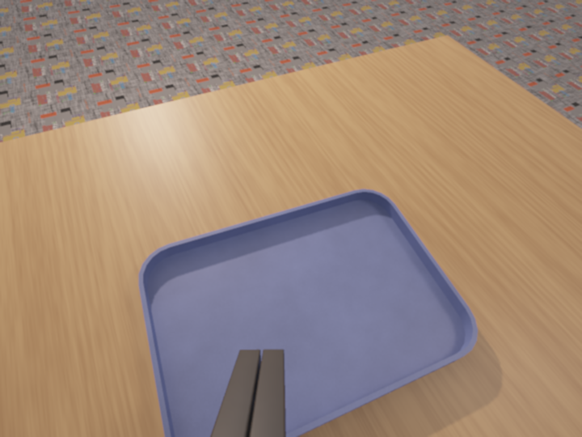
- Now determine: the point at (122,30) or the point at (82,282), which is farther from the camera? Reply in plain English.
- I think the point at (122,30).
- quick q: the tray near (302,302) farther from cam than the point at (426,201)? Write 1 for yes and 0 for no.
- 0
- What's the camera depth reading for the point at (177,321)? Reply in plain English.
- 23.5 centimeters.
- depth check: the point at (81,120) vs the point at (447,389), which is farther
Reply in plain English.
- My answer is the point at (81,120).
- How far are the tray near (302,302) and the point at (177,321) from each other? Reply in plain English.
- Close to 8.6 centimeters.
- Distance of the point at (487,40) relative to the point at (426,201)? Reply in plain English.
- Around 226.6 centimeters.
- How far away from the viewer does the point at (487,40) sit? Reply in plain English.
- 204.8 centimeters from the camera.
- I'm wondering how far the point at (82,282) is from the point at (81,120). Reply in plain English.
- It comes to 144.9 centimeters.
